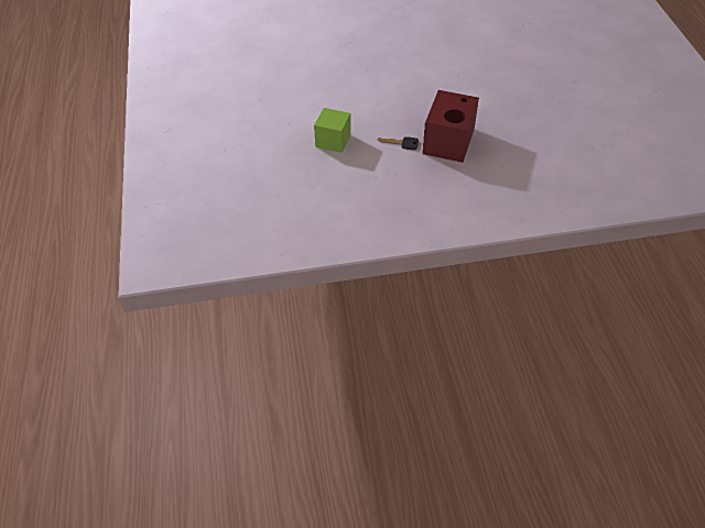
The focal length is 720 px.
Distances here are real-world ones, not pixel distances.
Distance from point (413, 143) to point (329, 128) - 4.3 inches
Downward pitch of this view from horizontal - 51°
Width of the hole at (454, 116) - 1.0 inches
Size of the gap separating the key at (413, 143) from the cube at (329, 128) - 1.4 inches
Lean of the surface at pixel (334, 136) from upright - 0°
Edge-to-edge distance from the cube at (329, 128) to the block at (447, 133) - 3.8 inches
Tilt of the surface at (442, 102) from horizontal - 0°
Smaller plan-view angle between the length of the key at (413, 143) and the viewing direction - 77°
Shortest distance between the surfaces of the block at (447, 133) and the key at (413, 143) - 0.4 inches
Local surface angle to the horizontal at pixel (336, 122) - 0°
